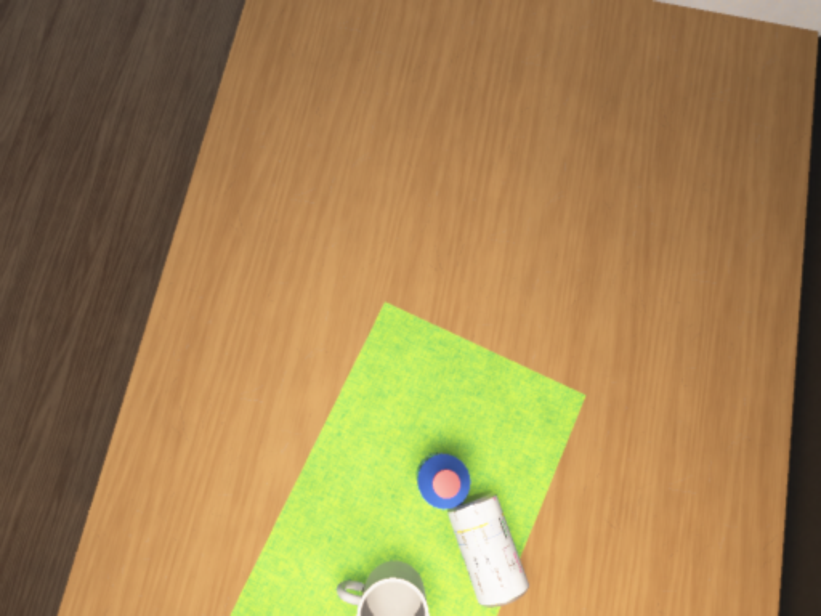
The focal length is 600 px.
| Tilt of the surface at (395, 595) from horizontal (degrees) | 0 |
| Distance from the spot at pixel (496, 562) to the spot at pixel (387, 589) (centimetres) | 15.2 |
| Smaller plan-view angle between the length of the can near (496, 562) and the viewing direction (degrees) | 22 |
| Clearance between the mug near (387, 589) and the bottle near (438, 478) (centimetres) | 8.5 |
